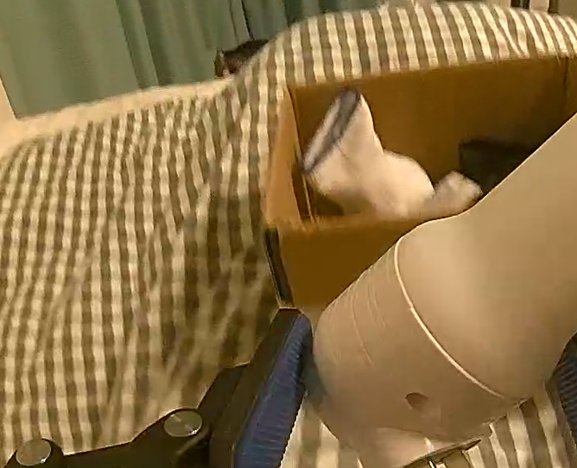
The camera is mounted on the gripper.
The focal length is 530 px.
Prompt: Checking: how far is the point at pixel (519,251) from my camera right now? Roughly is fine.
Response: 81 millimetres.

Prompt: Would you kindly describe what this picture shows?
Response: The picture shows a pale, rounded robot part and a dark gripper finger in front of an open brown container holding a white fabric item with a dark edge, all set against checked bedding with a green curtain behind.

Prompt: Determine the distance from the grey-and-white checked duvet at pixel (104,285) to point (180,431). Roughly is fine.
Response: 391 millimetres.

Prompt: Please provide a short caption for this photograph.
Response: Open box on checked fabric

Prompt: Which is at a greater distance from the camera, the grey-and-white checked duvet at pixel (104,285) or point (522,437)?
Response: The grey-and-white checked duvet at pixel (104,285).

Prompt: Where along the depth axis is point (180,431), counting from the camera? Roughly is fine.
Response: 82 millimetres.

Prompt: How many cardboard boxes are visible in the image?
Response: There is one cardboard box visible.

